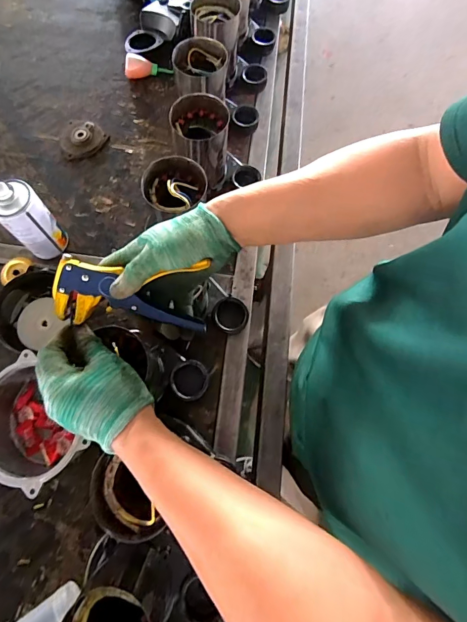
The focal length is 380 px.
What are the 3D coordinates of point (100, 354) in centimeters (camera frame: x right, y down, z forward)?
(-14.1, 3.6, 40.4)

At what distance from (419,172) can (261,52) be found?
0.588m

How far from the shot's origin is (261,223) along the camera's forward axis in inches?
15.86

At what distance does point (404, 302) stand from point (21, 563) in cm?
58.6

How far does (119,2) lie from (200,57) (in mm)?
426

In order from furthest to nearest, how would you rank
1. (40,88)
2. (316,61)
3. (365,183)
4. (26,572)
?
(316,61), (40,88), (26,572), (365,183)

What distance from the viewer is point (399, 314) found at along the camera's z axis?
13.84 inches

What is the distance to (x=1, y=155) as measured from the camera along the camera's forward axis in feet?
2.199

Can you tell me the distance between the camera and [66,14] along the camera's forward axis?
2.434 feet

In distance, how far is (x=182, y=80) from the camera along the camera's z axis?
552mm

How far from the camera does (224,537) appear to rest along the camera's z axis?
1.076ft

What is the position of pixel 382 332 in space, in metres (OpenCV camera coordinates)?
(0.126, 0.009, 0.356)

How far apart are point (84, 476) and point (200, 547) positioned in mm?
316

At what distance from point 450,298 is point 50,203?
646 millimetres

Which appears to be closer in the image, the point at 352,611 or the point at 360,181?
the point at 352,611

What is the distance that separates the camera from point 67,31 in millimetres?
738

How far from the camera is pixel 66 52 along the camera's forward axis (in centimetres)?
72.7

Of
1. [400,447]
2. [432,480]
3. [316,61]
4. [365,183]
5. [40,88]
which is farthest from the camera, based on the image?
[316,61]

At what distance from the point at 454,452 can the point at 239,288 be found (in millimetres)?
425

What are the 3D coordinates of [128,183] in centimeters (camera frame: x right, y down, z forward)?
(-20.0, -25.0, 67.2)

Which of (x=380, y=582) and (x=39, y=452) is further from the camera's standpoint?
(x=39, y=452)

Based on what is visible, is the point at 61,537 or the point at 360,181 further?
the point at 61,537

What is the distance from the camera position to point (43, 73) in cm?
71.1
